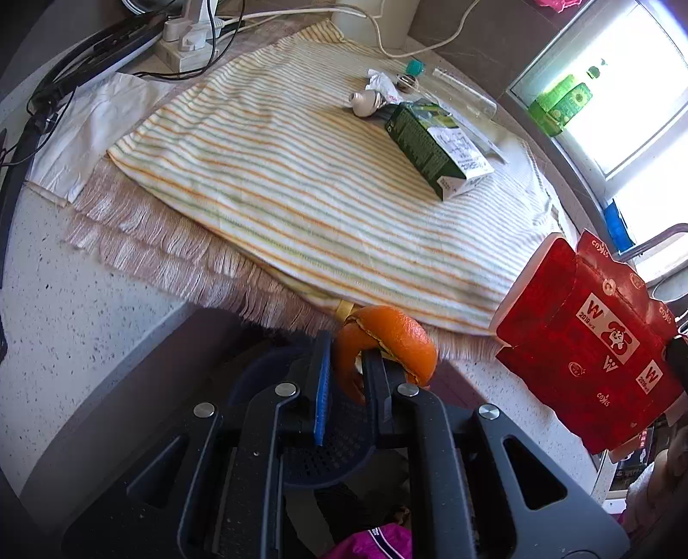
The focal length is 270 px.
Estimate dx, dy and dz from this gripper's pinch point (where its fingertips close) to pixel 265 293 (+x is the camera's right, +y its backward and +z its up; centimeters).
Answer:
(-5.3, -4.3, 2.0)

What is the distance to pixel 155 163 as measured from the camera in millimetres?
148

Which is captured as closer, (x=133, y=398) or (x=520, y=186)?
(x=133, y=398)

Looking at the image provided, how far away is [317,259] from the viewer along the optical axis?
0.577 feet

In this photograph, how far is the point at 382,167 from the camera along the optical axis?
0.23 metres

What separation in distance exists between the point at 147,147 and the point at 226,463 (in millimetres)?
222

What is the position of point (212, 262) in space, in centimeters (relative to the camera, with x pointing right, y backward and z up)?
(-8.5, -15.5, 0.6)

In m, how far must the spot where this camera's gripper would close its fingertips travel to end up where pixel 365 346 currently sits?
0.03

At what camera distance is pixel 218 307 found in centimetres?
16.2

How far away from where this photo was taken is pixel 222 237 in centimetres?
15.6

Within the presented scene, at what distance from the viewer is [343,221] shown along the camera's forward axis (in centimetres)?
18.9

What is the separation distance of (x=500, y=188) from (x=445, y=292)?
0.20 meters

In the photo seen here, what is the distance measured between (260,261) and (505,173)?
0.36 m

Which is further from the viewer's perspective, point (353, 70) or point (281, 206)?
point (353, 70)

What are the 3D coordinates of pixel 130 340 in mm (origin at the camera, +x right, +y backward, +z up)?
(-132, -119, -42)

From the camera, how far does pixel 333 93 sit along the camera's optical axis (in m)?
0.26

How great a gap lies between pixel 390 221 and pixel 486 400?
182mm

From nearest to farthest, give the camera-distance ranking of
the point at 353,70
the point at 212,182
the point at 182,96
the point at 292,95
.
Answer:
1. the point at 212,182
2. the point at 182,96
3. the point at 292,95
4. the point at 353,70

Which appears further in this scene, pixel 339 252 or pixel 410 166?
pixel 410 166

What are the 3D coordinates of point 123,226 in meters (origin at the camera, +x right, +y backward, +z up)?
(-0.153, -0.133, 0.031)

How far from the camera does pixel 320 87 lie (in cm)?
25.5

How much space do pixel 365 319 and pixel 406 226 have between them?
0.13 m

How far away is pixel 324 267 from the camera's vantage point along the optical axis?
0.18 m

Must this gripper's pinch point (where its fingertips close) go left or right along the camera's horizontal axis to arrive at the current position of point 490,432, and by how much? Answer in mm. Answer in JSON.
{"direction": "right", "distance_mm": 39}

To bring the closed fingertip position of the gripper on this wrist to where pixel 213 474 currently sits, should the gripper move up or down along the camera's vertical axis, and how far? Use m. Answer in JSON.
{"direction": "down", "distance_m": 0.017}

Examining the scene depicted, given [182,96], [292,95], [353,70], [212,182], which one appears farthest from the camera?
[353,70]

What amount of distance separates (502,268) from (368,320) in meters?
0.18
